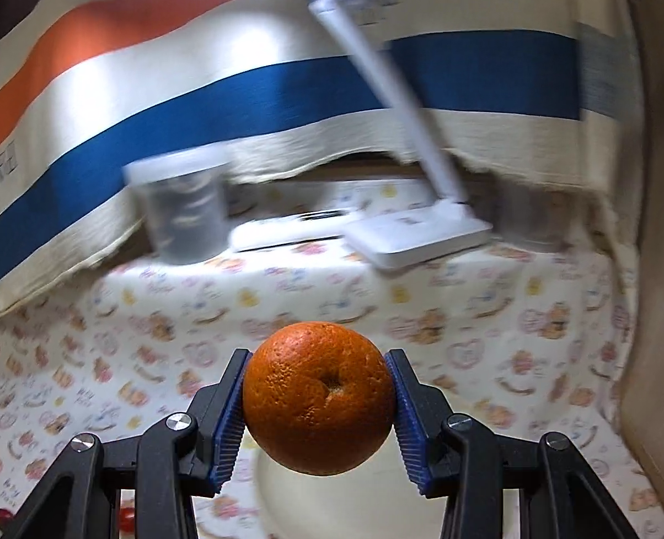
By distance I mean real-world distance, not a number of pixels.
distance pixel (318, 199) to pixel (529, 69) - 26.0 centimetres
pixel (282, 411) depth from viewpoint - 8.7 centimetres
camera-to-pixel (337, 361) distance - 9.6 centimetres
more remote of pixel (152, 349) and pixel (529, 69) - pixel (152, 349)
